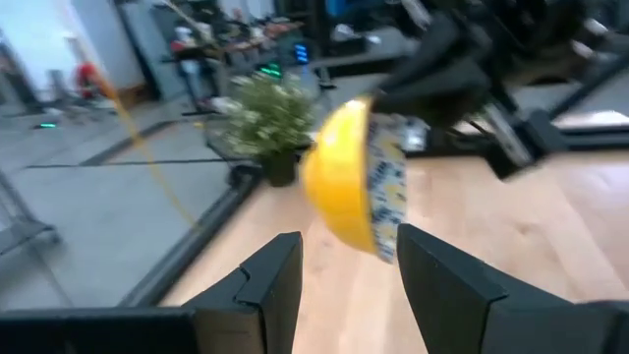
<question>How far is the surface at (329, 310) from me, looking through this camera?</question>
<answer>Its depth is about 37.1 cm.</answer>
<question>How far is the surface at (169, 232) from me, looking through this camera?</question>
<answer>Its depth is about 216.3 cm.</answer>
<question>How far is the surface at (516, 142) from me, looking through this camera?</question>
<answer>Its depth is about 20.7 cm.</answer>
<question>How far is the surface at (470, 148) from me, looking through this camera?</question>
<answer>Its depth is about 61.4 cm.</answer>
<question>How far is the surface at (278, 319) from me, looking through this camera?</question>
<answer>Its depth is about 7.2 cm.</answer>
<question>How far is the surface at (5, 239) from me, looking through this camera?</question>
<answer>Its depth is about 224.9 cm.</answer>
